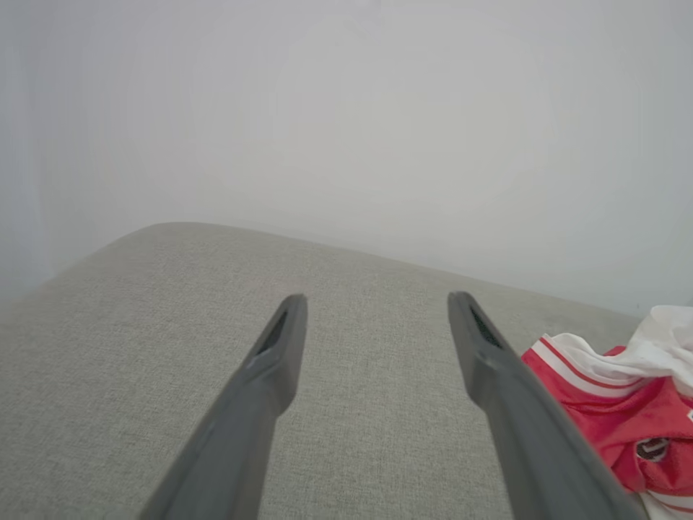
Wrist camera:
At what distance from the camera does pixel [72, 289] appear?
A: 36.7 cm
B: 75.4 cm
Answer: A
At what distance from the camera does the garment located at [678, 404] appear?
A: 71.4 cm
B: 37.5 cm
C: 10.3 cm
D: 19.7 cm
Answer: D
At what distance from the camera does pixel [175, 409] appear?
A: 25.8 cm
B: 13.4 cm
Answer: A
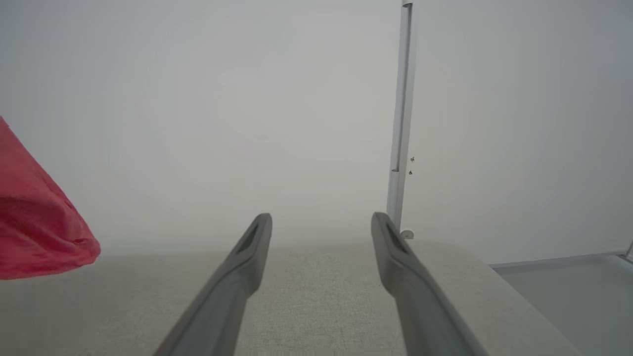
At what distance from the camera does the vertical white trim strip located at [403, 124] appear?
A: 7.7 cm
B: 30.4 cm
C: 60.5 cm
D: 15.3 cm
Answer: C
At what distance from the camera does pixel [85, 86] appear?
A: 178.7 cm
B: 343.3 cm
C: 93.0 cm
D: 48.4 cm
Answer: D
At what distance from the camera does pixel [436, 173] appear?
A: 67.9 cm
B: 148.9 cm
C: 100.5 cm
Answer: A
